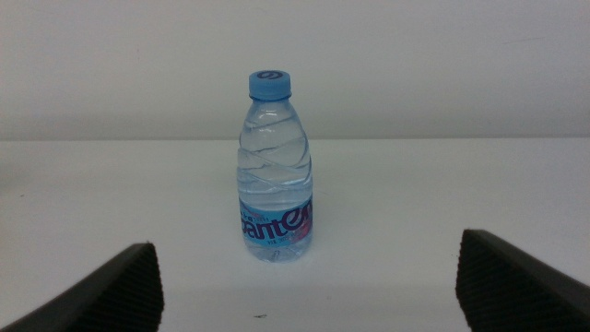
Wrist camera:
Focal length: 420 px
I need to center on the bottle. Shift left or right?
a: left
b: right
a
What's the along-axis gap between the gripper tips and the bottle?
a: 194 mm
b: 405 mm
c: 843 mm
a
